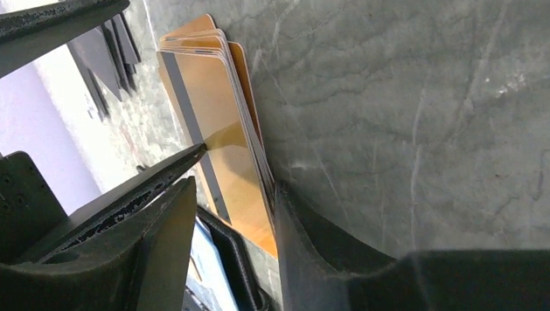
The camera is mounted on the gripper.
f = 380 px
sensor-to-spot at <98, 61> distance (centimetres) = 26.1
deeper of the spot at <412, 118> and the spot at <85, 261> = spot at <412, 118>
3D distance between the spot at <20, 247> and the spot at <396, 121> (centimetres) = 14.9
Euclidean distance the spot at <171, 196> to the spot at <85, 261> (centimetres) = 5.1
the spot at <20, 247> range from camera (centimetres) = 14.7
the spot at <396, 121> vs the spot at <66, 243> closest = spot at <396, 121>
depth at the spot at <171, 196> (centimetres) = 11.8
